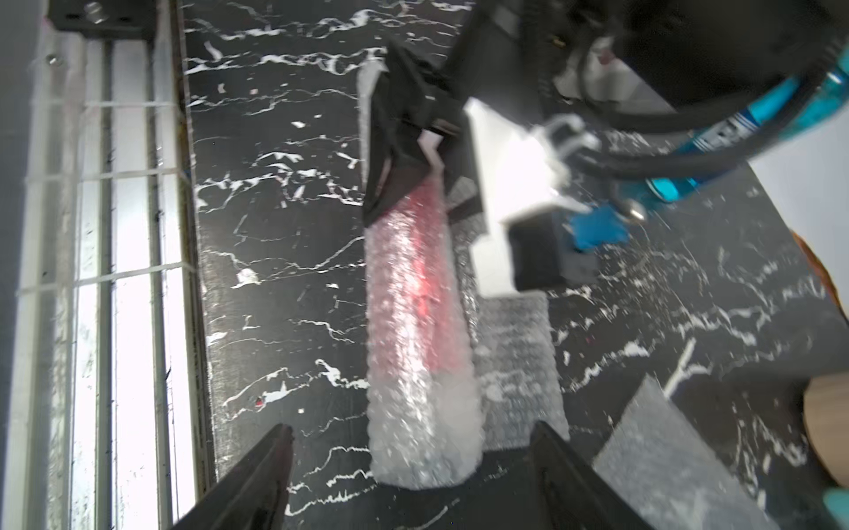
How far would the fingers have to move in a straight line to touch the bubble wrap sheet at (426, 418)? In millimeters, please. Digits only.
76
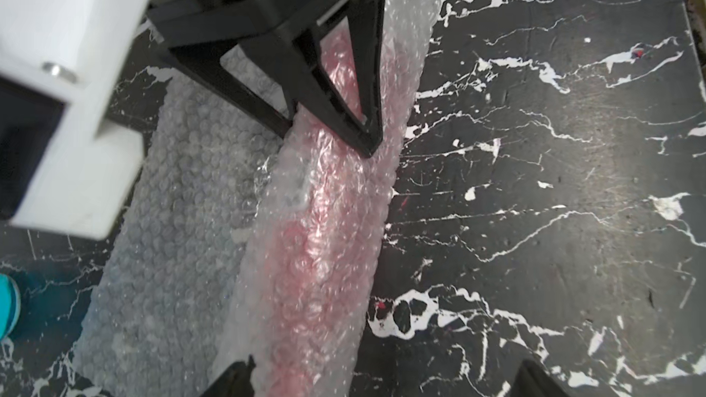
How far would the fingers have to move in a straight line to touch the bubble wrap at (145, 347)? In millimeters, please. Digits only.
226
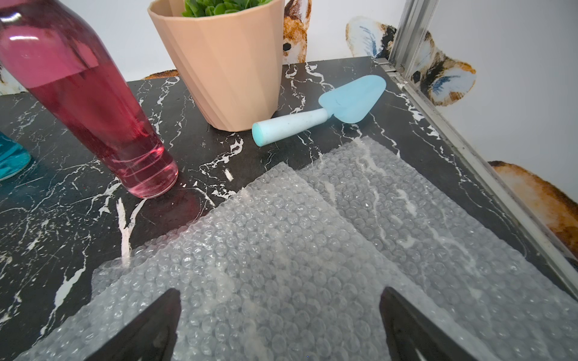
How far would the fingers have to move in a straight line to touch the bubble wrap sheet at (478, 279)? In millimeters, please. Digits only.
158
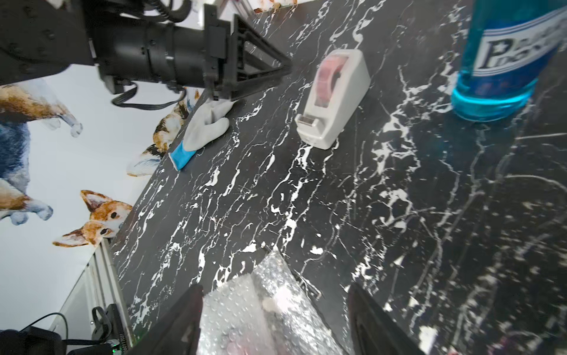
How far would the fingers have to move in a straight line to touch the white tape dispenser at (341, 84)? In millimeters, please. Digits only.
239
